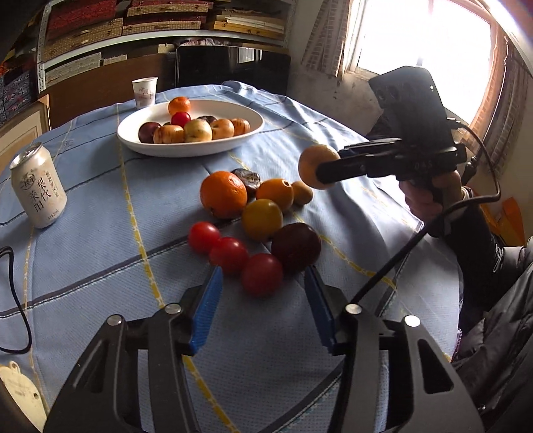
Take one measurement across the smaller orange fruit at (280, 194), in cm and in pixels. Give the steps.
True size ≈ 3.6 cm
Endpoints: (260, 184), (293, 200)
Size in pixels = sqrt((293 - 260)^2 + (200 - 184)^2) = 37 px
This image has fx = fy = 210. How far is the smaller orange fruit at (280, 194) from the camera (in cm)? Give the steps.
Distance = focal length * true size / size in pixels = 210 * 3.6 / 37 = 20.4 cm
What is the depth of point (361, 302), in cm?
14.6
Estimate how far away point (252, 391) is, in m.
0.093
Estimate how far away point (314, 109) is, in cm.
153.3
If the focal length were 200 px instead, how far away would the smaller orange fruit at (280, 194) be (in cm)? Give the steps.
Distance = focal length * true size / size in pixels = 200 * 3.6 / 37 = 19.5 cm
